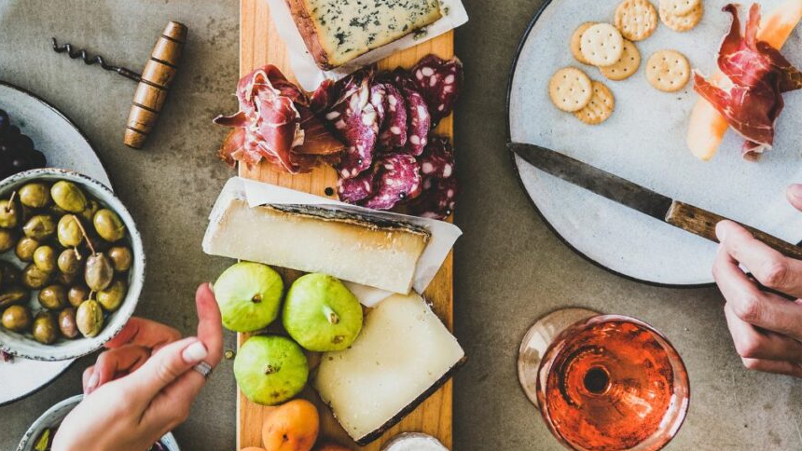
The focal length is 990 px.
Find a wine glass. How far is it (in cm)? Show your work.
Position in the image: (603, 383)
Edge pixels: (525, 334), (678, 430)
Span in pixels = √((678 − 525)² + (430 − 334)²) = 181 px
Actual span ≈ 13.5 cm
Distance from the camera = focal length × actual span / span in pixels = 990 × 13.5 / 181 = 73.8 cm
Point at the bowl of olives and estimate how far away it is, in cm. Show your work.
Position in the image: (52, 266)
Edge pixels: (39, 359), (63, 170)
Span in pixels = √((63 − 39)² + (359 − 170)²) = 191 px
Actual span ≈ 12.3 cm
Distance from the camera = focal length × actual span / span in pixels = 990 × 12.3 / 191 = 63.8 cm
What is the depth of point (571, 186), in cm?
76.6
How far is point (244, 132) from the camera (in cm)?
74.9
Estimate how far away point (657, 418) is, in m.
0.733
